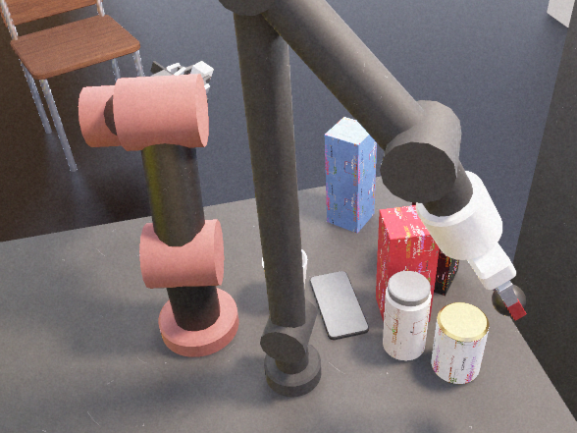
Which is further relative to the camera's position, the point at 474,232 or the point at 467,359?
the point at 467,359

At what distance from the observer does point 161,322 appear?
40.87 inches

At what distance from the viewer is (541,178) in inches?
56.96

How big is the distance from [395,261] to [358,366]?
0.183m

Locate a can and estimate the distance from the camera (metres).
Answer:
(459,343), 0.888 metres

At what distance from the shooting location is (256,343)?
103.7 cm

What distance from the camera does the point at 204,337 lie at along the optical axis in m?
1.009

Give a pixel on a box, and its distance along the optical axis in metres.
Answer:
(349, 175), 1.150 metres

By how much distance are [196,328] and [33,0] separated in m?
2.099

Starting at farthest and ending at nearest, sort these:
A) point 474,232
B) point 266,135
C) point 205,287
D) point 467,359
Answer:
point 205,287, point 467,359, point 266,135, point 474,232

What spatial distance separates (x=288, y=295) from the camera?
2.728 ft

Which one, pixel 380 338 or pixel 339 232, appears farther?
pixel 339 232

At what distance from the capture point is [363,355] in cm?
100.4

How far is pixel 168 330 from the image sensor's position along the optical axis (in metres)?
1.024

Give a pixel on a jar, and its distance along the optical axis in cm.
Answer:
(406,315), 91.7 cm

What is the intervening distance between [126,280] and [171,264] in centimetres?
29.4

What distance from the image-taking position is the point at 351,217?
121.3 centimetres

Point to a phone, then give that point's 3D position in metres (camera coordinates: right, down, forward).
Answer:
(339, 305), at (0.088, 0.155, 1.078)

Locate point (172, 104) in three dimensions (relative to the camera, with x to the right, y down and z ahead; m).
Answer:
(-0.153, -0.147, 0.817)

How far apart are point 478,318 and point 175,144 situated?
0.502m

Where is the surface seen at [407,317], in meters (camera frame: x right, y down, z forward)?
(0.176, 0.149, 0.919)
